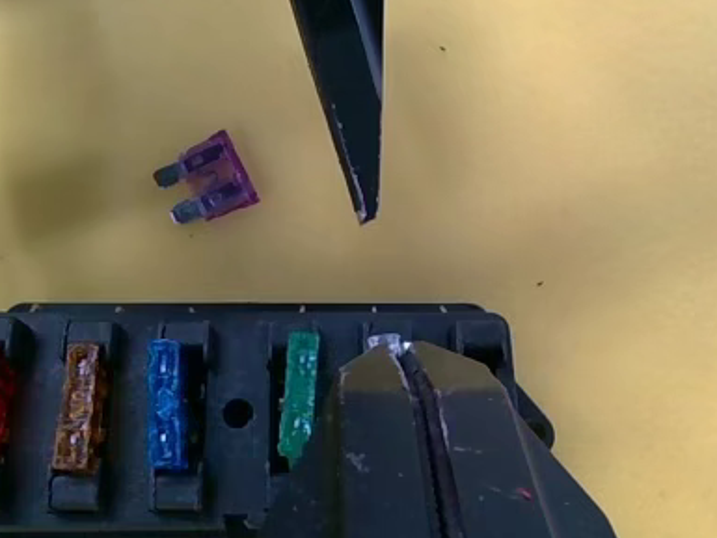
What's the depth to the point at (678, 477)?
13.8 centimetres.
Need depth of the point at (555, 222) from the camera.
16.0 centimetres.
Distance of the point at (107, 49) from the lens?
17.1 centimetres.
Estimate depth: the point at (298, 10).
12.6 centimetres.
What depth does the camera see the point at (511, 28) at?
18.1 centimetres.
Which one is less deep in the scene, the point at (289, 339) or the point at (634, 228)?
The point at (289, 339).
